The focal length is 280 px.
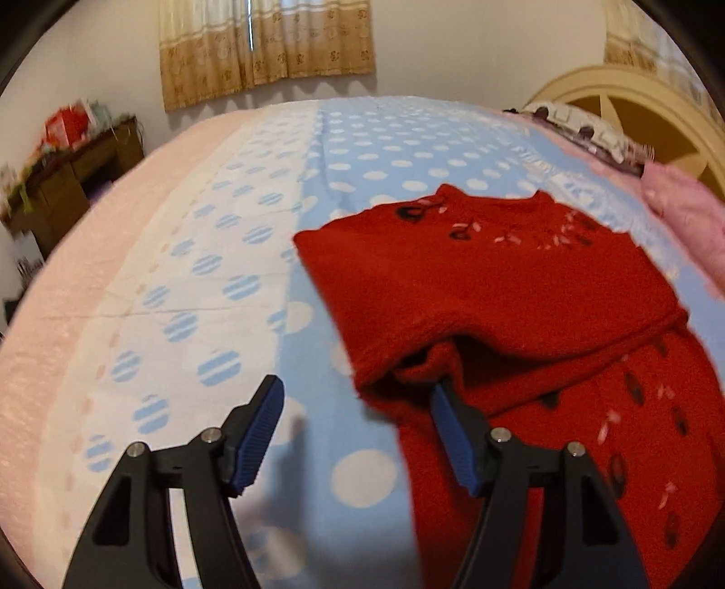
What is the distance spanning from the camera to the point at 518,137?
0.531m

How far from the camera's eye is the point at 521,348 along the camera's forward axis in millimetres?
126

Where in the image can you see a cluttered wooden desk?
(73, 172)

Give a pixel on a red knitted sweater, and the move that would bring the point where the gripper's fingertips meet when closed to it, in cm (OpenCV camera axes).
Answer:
(521,295), offset (11.4, -4.4, 3.5)

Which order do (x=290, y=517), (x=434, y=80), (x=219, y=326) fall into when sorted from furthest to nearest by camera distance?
(x=434, y=80)
(x=219, y=326)
(x=290, y=517)

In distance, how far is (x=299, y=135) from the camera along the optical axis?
46.4 cm

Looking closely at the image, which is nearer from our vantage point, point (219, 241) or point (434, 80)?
point (219, 241)

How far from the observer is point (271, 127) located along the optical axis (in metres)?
0.540

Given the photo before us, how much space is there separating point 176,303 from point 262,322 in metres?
0.087

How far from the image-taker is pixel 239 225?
265 millimetres

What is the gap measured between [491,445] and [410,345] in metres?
0.053

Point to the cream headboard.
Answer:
(635, 100)

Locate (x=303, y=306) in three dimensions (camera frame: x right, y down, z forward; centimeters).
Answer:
(-3.5, -0.1, 18.9)

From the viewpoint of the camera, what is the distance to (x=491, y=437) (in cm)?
7.1

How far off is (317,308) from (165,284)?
0.501 ft

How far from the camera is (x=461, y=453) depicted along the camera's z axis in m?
0.076

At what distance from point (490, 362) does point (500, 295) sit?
53 mm

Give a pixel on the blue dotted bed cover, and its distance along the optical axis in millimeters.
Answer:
(227, 227), 265 millimeters

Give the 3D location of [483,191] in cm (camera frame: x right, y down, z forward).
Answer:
(16.2, -14.8, 30.1)

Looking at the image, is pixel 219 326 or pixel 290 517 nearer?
pixel 290 517

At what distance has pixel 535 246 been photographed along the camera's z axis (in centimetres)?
22.5
